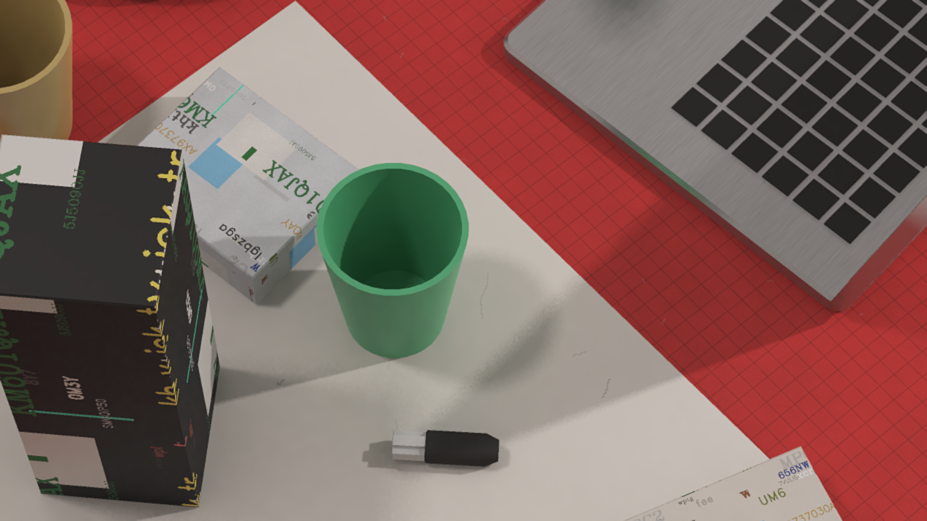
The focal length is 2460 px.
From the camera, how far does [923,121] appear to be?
1.198m

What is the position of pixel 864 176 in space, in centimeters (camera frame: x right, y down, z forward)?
(19.3, -4.1, 118.3)

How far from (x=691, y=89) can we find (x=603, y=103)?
0.044m

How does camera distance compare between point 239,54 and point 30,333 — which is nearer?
point 30,333

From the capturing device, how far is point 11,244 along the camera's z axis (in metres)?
0.948

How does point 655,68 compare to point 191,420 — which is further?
point 655,68

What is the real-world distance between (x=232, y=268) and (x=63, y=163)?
191 millimetres

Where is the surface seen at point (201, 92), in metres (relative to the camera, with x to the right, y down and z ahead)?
(-0.126, -0.080, 1.182)

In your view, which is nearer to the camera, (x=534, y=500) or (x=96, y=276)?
(x=96, y=276)

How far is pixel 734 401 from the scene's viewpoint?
3.735ft

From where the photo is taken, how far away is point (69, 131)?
1198mm

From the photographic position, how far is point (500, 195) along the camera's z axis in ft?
3.902

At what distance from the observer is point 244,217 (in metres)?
1.150

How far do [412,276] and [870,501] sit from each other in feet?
0.778

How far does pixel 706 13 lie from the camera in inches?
48.27

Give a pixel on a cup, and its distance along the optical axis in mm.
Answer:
(393, 250), 1151 mm

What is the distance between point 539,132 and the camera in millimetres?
1206

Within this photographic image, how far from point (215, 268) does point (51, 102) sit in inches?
4.28
